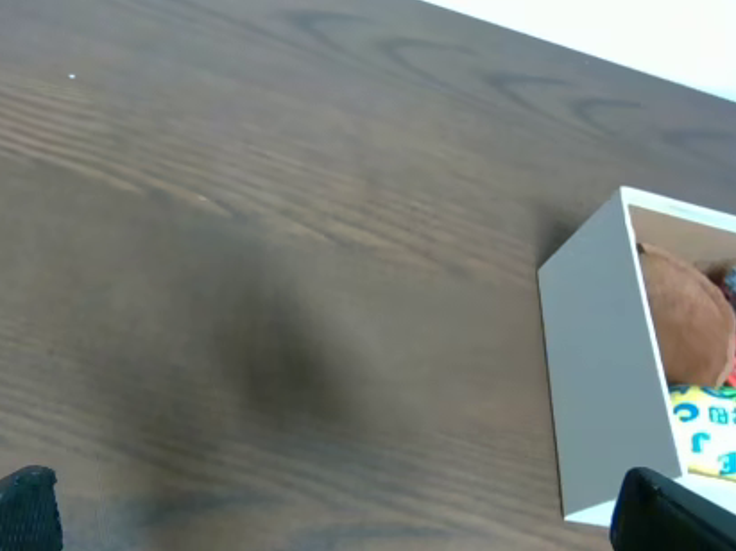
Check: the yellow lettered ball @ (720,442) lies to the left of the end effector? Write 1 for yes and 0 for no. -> 0
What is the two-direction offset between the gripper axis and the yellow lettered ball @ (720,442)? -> right 20.9 centimetres and down 13.3 centimetres
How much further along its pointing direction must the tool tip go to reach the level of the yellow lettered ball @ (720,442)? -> 17.0 centimetres
